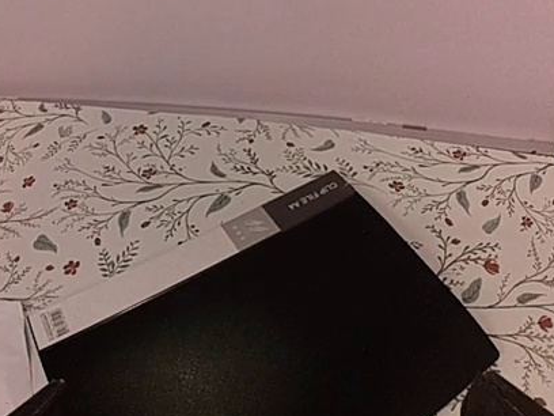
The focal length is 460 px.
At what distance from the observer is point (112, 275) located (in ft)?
1.319

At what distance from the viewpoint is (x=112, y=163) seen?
0.491 metres

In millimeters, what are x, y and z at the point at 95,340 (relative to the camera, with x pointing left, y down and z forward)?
(142, 106, 337)

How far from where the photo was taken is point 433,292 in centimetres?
36.5

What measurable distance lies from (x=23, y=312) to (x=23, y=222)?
111mm

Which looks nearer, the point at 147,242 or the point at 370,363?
the point at 370,363

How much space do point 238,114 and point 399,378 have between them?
349 millimetres

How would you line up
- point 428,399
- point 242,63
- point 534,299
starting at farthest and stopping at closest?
point 242,63
point 534,299
point 428,399

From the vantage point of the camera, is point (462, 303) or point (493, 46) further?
point (493, 46)

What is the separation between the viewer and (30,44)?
0.525 m

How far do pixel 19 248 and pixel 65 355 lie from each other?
151 mm

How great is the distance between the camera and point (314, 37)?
46.9 centimetres

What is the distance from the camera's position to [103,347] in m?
0.334

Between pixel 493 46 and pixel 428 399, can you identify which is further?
pixel 493 46

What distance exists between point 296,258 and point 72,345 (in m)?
0.197

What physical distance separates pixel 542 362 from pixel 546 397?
0.105 feet

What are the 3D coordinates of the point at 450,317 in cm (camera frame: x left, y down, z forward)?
(-14.0, 9.0, 35.2)

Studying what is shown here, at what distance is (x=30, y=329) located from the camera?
36.3cm

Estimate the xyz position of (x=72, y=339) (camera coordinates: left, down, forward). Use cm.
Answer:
(16.2, 10.7, 33.6)

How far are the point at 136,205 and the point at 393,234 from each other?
0.250m

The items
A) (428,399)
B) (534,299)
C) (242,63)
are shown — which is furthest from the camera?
(242,63)

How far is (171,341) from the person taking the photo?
341 millimetres

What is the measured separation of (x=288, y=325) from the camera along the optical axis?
351 mm
